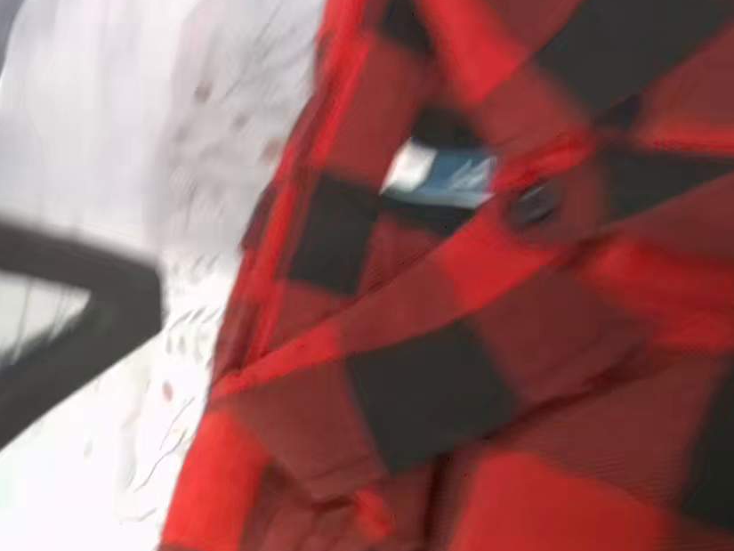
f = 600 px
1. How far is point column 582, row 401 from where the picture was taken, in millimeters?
160
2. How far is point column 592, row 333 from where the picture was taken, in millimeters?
166
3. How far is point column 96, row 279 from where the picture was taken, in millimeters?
119
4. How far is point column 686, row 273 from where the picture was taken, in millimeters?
168
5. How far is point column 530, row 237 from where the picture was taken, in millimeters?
180
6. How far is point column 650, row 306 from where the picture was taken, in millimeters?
166
